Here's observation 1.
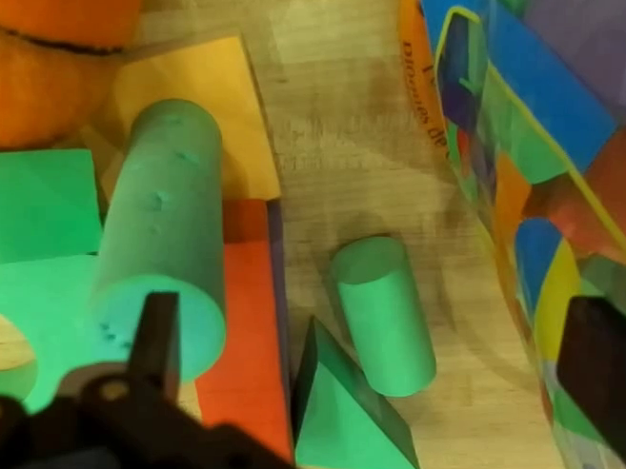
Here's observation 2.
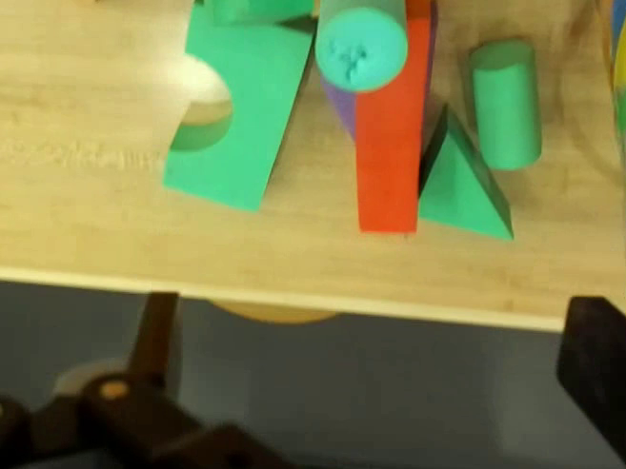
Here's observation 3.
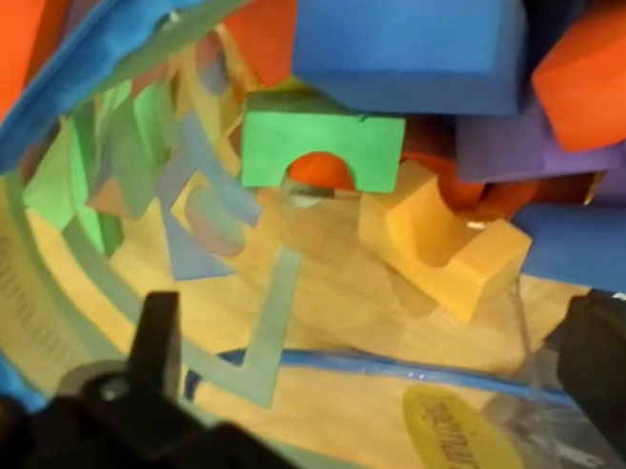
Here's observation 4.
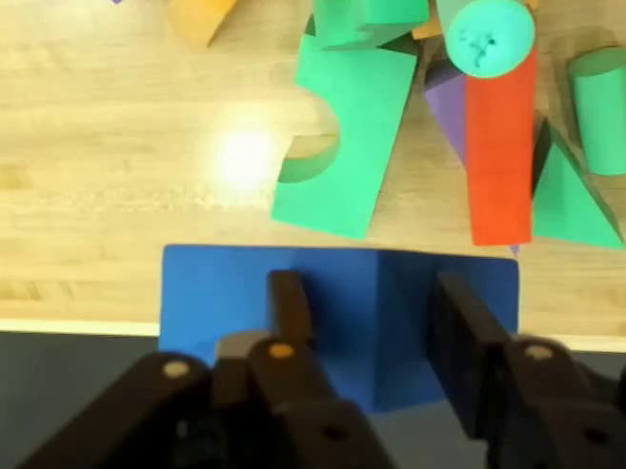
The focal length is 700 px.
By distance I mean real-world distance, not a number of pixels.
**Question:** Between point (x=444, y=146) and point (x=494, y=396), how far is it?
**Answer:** ~0.405 m

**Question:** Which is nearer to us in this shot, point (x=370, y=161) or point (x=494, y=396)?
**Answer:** Point (x=494, y=396)

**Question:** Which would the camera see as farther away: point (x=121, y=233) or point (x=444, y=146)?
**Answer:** Point (x=121, y=233)

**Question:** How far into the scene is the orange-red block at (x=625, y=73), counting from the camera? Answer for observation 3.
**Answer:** ~0.258 m

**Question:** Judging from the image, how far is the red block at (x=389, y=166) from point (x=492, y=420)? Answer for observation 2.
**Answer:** ~2.158 m

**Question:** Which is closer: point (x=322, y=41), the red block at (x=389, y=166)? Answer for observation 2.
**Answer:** Point (x=322, y=41)

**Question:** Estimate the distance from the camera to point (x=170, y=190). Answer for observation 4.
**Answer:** ~0.578 m

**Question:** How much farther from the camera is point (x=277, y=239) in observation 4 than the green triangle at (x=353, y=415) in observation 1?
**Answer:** 0.241 m

